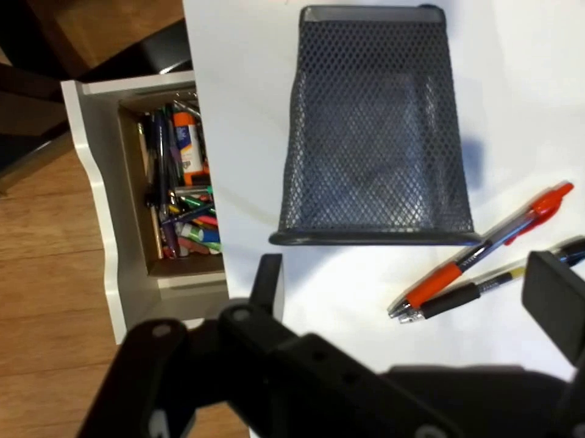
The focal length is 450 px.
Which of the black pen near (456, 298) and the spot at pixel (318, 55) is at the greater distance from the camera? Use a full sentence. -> Of the black pen near (456, 298) and the spot at pixel (318, 55), the one with the larger depth is the black pen near (456, 298).
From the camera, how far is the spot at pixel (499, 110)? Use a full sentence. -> Measured from the camera, the spot at pixel (499, 110) is 27.8 cm away.
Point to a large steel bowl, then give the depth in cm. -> I don't see the large steel bowl anywhere in the frame.
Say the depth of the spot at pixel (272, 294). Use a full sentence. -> Along the camera's viewing axis, the spot at pixel (272, 294) is 12.9 cm out.
